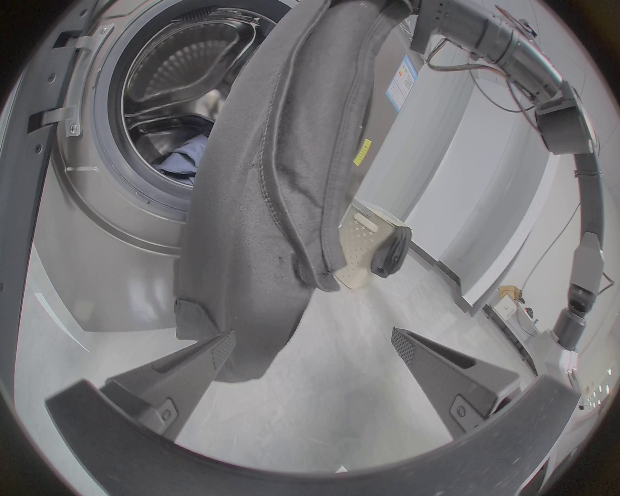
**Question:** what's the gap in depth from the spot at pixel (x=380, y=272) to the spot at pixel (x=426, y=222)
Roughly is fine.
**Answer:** 1.3 m

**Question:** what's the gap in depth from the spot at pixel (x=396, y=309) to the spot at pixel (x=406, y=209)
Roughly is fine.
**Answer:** 1.2 m

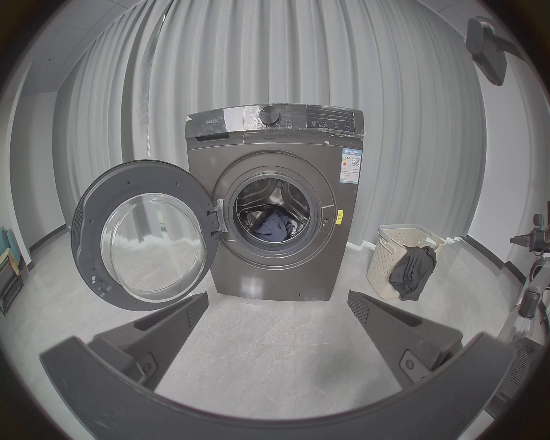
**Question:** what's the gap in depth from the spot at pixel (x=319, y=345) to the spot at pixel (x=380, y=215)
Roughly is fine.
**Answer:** 0.6 m

